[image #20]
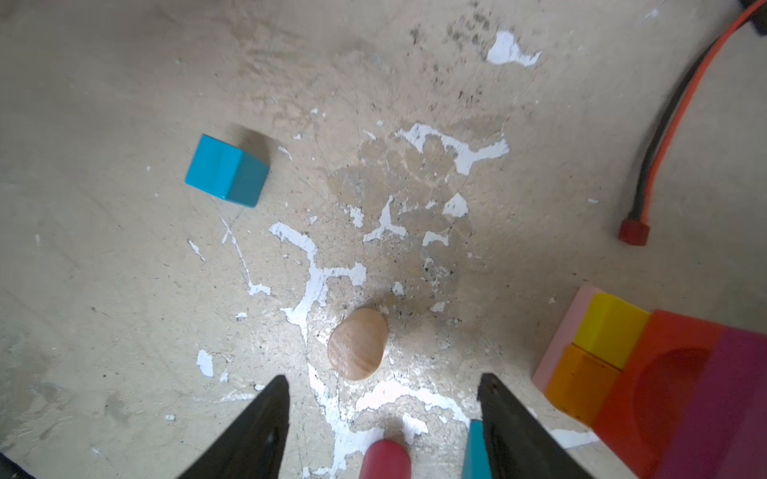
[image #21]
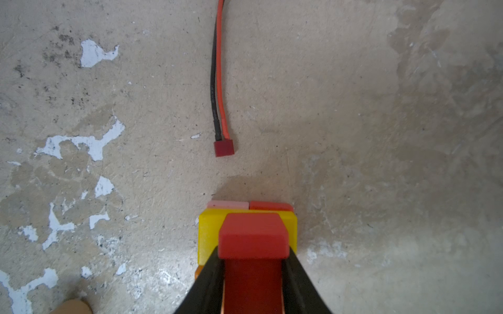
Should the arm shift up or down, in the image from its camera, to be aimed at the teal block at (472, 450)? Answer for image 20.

In the picture, down.

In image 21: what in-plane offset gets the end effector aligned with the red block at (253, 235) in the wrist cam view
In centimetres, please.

I'd say 0.2 cm to the right and 2.7 cm up.

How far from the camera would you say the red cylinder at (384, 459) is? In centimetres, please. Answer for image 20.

15.1 cm or so.

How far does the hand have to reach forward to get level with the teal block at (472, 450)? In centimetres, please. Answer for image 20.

Looks like 2.1 cm.

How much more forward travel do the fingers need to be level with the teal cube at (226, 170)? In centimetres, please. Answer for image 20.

About 9.5 cm along the axis.

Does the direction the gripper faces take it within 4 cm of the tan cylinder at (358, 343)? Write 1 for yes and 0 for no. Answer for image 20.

1

